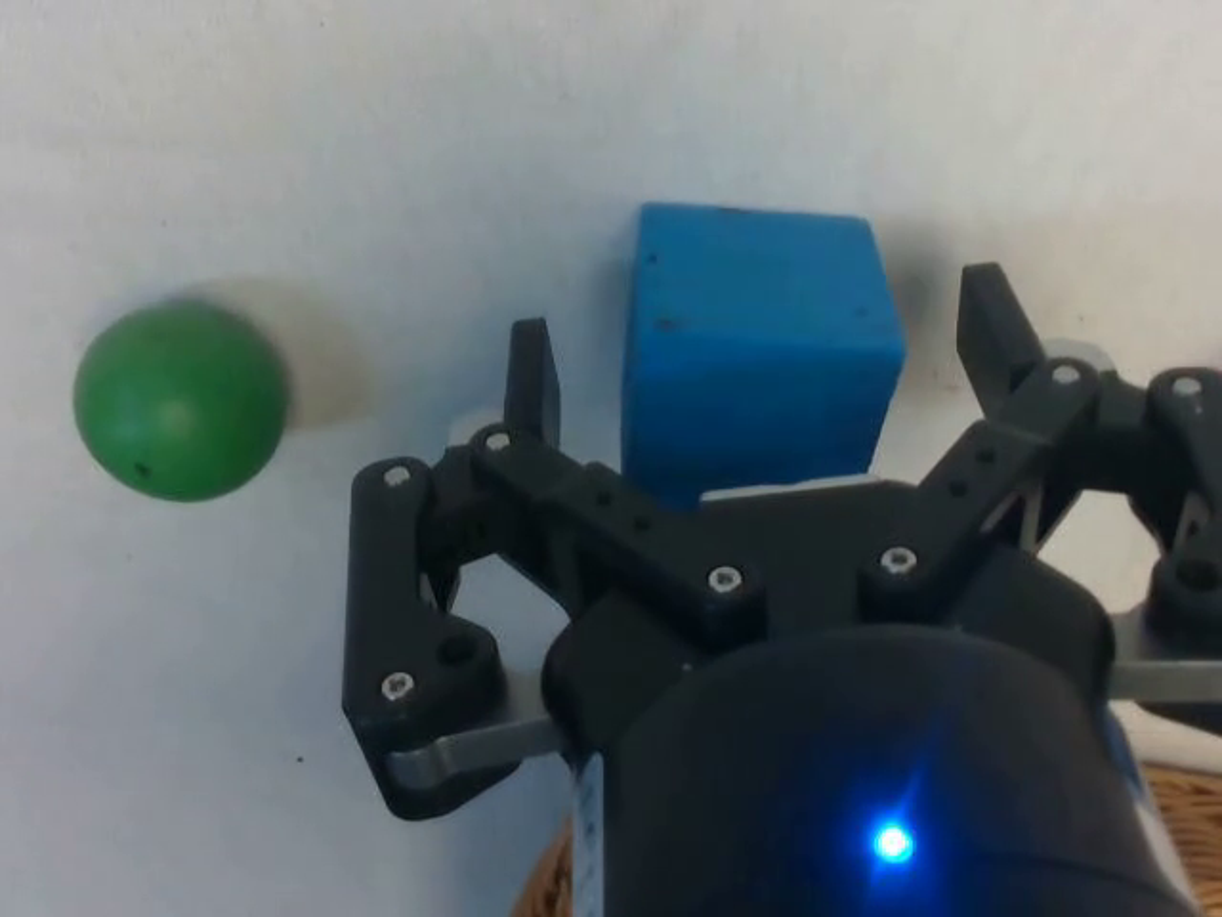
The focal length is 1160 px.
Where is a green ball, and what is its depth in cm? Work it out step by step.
Position in the image: (180, 398)
Opposite edges: (136, 490), (226, 309)
Size in the image = sqrt((226 - 136)^2 + (490 - 309)^2) = 202 px
True size: about 4.5 cm
Distance = focal length * true size / size in the image = 1160 * 4.5 / 202 = 25.8 cm
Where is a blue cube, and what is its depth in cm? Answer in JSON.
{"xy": [762, 341], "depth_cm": 21.3}
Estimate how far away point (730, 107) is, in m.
0.24
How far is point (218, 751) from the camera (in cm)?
38.3
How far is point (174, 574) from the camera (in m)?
0.33
